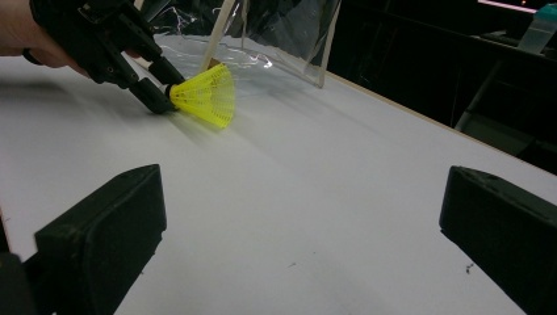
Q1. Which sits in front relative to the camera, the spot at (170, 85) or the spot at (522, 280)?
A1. The spot at (522, 280).

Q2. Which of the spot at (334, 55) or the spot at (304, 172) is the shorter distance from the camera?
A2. The spot at (304, 172), by the look of it.

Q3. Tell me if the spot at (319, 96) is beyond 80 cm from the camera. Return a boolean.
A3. False

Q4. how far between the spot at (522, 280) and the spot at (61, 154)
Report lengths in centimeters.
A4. Best guess: 27.1 cm.

